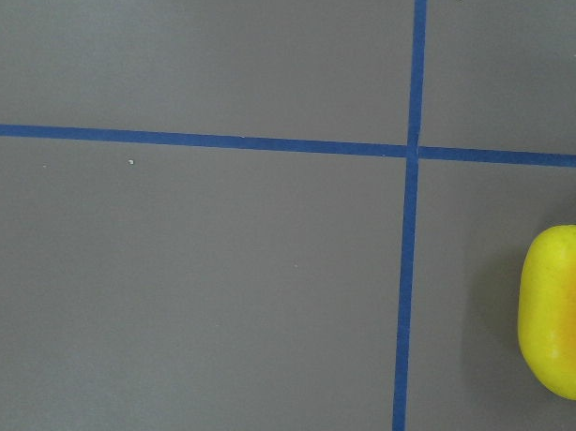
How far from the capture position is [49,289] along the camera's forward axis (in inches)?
15.11

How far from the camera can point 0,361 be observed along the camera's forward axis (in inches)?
15.19

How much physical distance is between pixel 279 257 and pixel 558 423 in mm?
254

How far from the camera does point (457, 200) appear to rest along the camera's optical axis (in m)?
0.349

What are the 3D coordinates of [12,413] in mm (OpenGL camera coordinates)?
(-243, -175, -384)

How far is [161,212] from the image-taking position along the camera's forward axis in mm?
375

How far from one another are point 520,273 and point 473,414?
0.118 m

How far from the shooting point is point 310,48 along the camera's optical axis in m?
0.366

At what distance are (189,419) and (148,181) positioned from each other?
0.205 m

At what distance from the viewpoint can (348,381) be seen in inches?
13.92

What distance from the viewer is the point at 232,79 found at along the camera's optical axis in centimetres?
37.3

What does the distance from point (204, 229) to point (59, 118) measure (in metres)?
0.166

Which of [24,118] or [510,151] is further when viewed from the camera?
[24,118]

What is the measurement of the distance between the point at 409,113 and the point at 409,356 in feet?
0.645

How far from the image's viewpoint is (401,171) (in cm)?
35.4

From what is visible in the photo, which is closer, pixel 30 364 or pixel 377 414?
pixel 377 414

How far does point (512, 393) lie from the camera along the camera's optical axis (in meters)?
0.340

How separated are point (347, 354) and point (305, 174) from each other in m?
0.152

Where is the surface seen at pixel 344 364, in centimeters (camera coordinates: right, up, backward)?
(4.6, -12.2, -35.4)

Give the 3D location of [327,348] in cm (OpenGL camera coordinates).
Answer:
(3.3, -10.9, -35.6)
